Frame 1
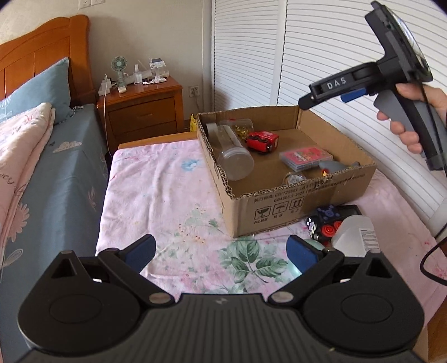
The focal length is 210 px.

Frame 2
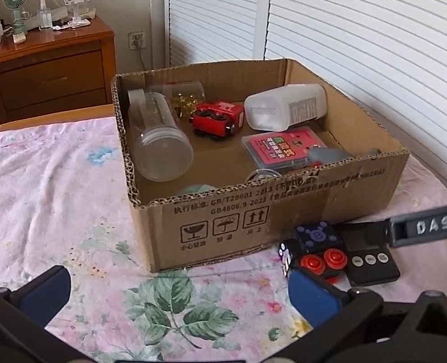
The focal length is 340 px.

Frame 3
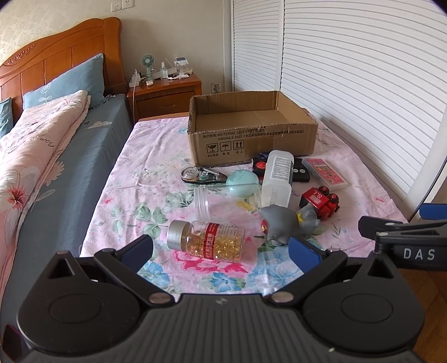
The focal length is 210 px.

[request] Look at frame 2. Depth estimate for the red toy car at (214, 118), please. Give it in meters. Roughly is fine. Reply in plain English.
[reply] The distance between the camera and the red toy car at (214, 118) comes out to 0.37 meters.
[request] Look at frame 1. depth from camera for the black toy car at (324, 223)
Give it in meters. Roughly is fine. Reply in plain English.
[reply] The black toy car at (324, 223) has a depth from the camera of 0.25 meters.
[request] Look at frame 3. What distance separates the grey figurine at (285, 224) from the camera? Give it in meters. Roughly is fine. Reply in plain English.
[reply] From where the picture was taken, the grey figurine at (285, 224) is about 0.25 meters away.
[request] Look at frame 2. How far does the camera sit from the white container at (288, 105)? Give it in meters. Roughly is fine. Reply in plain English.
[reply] The distance between the lens and the white container at (288, 105) is 0.36 meters.
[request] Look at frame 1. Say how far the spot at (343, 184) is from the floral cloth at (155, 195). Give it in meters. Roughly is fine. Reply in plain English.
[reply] The vector from the spot at (343, 184) to the floral cloth at (155, 195) has a length of 0.29 meters.
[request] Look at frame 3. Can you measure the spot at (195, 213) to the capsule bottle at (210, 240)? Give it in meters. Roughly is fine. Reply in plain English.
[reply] Measured in 3D, the distance from the spot at (195, 213) to the capsule bottle at (210, 240) is 0.09 meters.
